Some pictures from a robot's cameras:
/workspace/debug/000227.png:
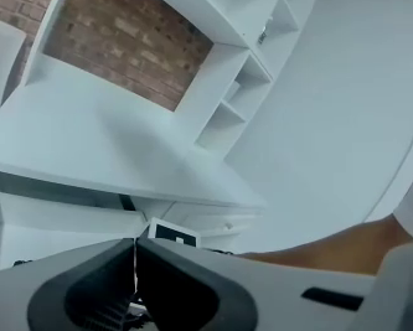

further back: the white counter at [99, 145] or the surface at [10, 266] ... white counter at [99, 145]
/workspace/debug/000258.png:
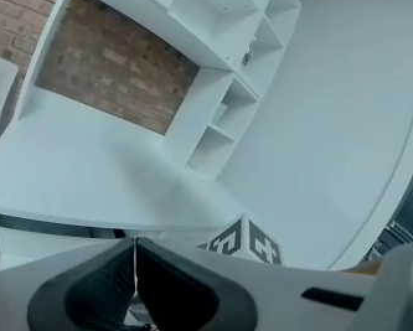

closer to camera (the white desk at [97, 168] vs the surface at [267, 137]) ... white desk at [97, 168]
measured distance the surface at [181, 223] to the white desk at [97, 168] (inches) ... 10.1
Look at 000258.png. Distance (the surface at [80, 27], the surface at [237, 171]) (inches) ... 48.3
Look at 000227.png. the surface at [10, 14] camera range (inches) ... 11.3
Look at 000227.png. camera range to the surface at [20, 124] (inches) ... 8.4
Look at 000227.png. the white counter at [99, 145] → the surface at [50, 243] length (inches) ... 9.5
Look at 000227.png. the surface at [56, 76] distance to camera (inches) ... 18.9
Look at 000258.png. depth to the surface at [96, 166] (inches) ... 16.8
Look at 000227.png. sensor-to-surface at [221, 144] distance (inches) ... 42.0
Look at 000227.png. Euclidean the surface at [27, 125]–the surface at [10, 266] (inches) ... 10.5
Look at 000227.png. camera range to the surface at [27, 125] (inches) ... 8.9
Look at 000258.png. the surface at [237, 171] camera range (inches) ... 53.2
